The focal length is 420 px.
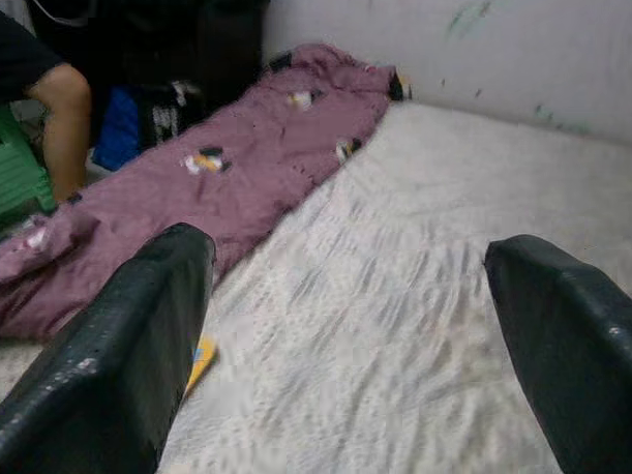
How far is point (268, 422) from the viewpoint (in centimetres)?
48.9

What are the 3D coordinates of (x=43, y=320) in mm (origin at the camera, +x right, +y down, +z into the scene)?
(-341, 104, 535)

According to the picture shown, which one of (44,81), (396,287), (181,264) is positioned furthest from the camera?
(44,81)

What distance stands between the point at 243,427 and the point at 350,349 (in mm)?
173

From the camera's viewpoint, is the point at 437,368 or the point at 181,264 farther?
the point at 437,368

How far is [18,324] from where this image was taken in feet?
1.734

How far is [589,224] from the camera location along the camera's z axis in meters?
0.885

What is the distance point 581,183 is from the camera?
1032mm

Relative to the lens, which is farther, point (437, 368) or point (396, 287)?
point (396, 287)

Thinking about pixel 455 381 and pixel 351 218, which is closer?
pixel 455 381

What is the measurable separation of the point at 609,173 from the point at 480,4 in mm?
614

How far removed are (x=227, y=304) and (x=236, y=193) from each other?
28.4 cm

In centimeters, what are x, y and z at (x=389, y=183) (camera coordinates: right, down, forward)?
(16.8, -12.2, 96.2)

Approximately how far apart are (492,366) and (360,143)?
2.271 ft

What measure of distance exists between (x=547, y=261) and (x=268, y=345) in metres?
0.528

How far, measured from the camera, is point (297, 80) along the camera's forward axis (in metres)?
1.370

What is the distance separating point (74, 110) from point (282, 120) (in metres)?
0.577

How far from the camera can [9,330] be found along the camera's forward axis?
1.736 ft

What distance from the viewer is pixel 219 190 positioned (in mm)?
849

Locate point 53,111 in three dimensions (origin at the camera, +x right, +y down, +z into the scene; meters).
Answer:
(-0.720, -0.345, 1.156)

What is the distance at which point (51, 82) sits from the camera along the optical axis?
1115mm

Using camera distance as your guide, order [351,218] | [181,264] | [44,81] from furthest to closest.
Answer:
[44,81] > [351,218] > [181,264]

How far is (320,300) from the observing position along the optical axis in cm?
65.1
